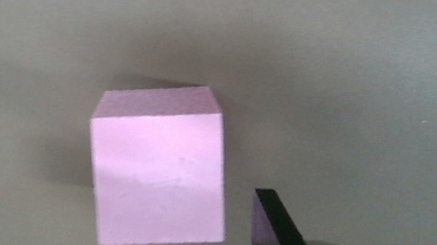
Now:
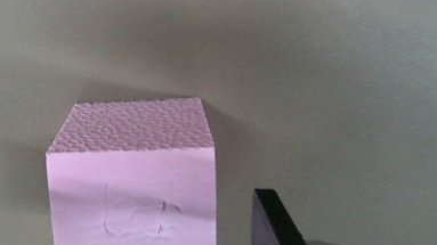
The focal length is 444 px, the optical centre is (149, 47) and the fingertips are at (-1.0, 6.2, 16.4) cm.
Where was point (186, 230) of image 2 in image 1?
[199, 181]
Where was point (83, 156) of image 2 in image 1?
[120, 120]
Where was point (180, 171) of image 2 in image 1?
[195, 132]
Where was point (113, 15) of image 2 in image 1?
[138, 18]
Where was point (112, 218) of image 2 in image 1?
[141, 170]
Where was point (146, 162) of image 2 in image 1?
[168, 125]
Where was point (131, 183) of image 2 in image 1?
[156, 142]
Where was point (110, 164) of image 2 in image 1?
[140, 127]
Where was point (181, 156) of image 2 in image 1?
[196, 120]
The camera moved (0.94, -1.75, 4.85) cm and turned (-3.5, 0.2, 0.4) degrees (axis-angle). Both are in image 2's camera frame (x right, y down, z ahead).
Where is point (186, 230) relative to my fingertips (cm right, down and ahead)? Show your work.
Match in image 1: (199, 181)
Lens distortion: small
With the camera's turn undone = (199, 181) rotated by (3.5, -0.2, -0.4) degrees = (197, 152)
Parallax in y = 152 - 230 = -78 px
Pixels from centre = 152 - 47 = 105 px
Depth = (focal length · move down - pixels from centre · move ahead) / parallax = (444 · (-1.75) - 105 · 4.85) / (-78) = (-777 - 509.25) / (-78) = -1286.25 / (-78) = 16.5 cm
Right of the camera = (x - centre x) · depth / focal length = (186 - 149) · 16.5 / 444 = 1.4 cm
Down from the camera = (y - centre y) · depth / focal length = (230 - 47) · 16.5 / 444 = 6.8 cm
Offset = (right, down, depth) - fingertips = (1.4, 6.8, 16.5) - (-1.0, 6.2, 16.4) = (2.4, 0.6, 0.1) cm
Between the fingers? maybe
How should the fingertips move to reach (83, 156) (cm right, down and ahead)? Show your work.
Match in image 1: (120, 120)
Lens distortion: small
With the camera's turn undone = (120, 120) rotated by (3.5, -0.2, -0.4) degrees = (119, 93)
Parallax in y = 93 - 156 = -63 px
Pixels from centre = 93 - 47 = 46 px
Depth = (focal length · move down - pixels from centre · move ahead) / parallax = (444 · (-1.75) - 46 · 4.85) / (-63) = (-777 - 223.1) / (-63) = -1000.1 / (-63) = 15.9 cm
Right of the camera = (x - centre x) · depth / focal length = (83 - 149) · 15.9 / 444 = -2.4 cm
Down from the camera = (y - centre y) · depth / focal length = (156 - 47) · 15.9 / 444 = 3.9 cm
Offset = (right, down, depth) - fingertips = (-2.4, 3.9, 15.9) - (-1.0, 6.2, 16.4) = (-1.4, -2.3, -0.5) cm
Between the fingers? no
